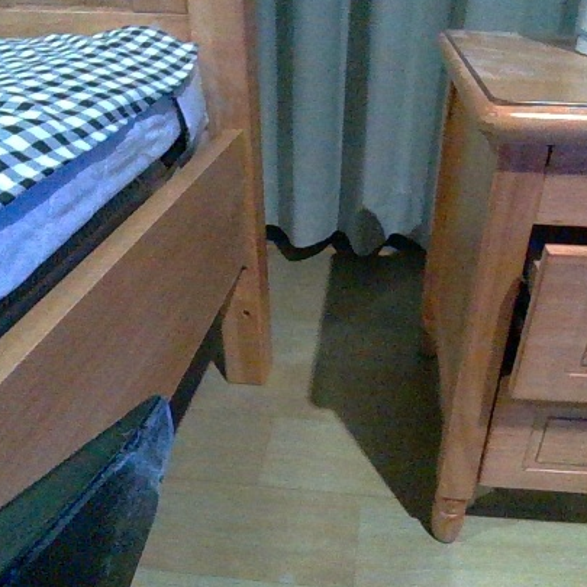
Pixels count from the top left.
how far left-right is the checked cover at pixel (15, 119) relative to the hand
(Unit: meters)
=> left by 0.199
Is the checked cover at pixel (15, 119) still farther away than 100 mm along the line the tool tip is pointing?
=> yes
